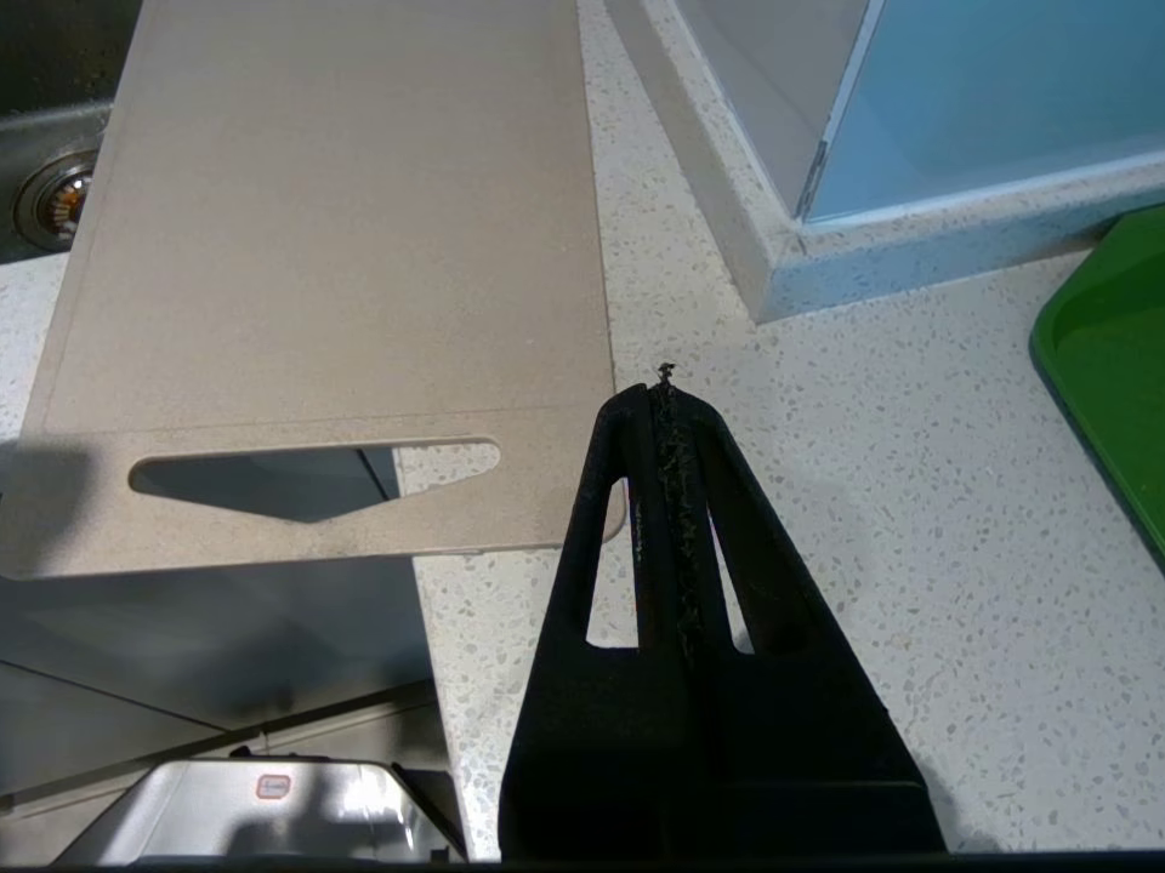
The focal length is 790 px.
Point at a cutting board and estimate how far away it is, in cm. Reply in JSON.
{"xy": [334, 280], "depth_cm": 37.2}
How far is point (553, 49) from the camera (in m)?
0.447
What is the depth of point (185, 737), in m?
0.938
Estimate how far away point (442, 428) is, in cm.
33.6
